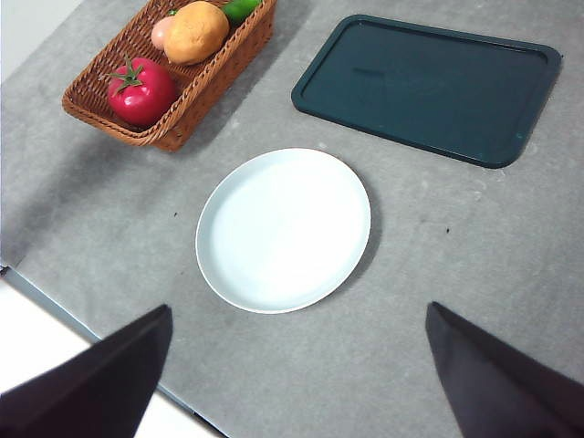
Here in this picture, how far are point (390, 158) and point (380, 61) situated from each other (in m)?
0.141

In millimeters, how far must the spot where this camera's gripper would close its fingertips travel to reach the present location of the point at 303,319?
270

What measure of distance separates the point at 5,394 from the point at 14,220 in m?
0.575

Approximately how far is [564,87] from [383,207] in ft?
0.737

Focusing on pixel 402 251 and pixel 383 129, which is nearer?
pixel 402 251

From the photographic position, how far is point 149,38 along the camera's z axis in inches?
23.48

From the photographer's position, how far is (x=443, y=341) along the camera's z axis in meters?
0.109

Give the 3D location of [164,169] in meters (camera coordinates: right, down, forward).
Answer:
(-0.170, -0.061, 0.522)

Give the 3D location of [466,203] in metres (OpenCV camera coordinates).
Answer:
(0.160, -0.013, 0.395)

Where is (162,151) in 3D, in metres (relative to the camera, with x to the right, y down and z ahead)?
(-0.177, -0.087, 0.537)

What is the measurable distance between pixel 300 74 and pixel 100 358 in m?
0.496

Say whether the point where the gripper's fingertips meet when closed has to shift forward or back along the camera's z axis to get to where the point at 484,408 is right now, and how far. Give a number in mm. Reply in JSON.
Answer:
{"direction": "back", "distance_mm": 32}

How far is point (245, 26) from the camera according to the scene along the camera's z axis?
510 mm

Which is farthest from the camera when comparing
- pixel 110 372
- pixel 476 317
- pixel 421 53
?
pixel 421 53

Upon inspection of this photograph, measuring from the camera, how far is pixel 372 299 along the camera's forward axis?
1.235 feet

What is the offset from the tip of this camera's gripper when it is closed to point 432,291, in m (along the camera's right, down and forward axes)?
(0.117, 0.036, 0.243)

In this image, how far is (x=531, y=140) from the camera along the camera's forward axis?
0.407 metres

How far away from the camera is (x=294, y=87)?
1.695 ft

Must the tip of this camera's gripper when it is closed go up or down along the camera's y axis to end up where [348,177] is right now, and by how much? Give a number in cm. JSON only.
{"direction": "up", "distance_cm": 7.2}

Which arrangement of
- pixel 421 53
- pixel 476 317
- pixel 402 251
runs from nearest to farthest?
pixel 476 317
pixel 402 251
pixel 421 53

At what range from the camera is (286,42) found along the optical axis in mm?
570

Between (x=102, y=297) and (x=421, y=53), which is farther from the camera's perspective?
(x=421, y=53)

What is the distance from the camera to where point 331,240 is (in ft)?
1.343

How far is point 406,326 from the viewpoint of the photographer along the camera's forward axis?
35.9 centimetres

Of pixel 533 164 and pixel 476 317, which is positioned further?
pixel 533 164

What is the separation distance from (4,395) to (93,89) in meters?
0.575

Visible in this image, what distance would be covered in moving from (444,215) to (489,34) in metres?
0.243
